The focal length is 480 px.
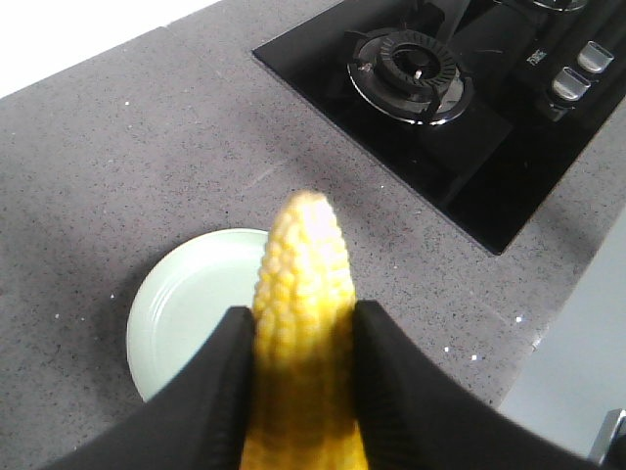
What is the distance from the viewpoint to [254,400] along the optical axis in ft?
0.342

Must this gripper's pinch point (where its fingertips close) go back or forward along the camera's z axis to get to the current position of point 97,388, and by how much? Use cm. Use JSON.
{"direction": "forward", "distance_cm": 28.6}

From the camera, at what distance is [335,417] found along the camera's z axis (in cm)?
10.2

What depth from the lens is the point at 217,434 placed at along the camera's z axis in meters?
0.070

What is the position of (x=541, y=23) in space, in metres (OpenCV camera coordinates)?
(0.398, -0.319, 0.816)

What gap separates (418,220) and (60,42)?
0.465 m

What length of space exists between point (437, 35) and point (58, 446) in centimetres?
70.5

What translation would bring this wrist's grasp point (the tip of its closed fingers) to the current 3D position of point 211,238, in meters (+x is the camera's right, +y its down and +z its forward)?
(-0.090, -0.006, 0.348)

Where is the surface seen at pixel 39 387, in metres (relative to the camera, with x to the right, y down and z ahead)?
(-0.218, 0.143, 0.400)

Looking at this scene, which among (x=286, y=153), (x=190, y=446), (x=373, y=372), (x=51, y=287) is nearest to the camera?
(x=190, y=446)

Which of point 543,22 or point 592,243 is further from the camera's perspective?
point 543,22

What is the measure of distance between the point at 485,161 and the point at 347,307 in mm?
555

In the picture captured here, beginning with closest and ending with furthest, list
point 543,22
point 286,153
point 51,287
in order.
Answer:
point 51,287 < point 286,153 < point 543,22

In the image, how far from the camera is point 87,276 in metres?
0.458

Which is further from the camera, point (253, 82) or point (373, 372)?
point (253, 82)

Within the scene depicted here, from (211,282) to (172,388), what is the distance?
0.389 metres

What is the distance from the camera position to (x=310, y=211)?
11.2 centimetres

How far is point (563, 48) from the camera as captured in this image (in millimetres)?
778

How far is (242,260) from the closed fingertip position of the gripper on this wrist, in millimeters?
362

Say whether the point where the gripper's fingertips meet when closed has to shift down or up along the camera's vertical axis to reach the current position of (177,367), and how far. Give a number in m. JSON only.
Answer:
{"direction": "down", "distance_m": 0.101}

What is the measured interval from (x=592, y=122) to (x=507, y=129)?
0.142 meters

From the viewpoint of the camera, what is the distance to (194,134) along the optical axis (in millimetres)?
569

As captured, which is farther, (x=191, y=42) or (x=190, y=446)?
(x=191, y=42)

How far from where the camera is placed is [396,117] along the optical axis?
2.062ft

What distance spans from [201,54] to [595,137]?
555mm

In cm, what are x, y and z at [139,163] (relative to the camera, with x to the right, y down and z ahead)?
(-18.2, -5.6, 53.6)

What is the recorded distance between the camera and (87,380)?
16.08 inches
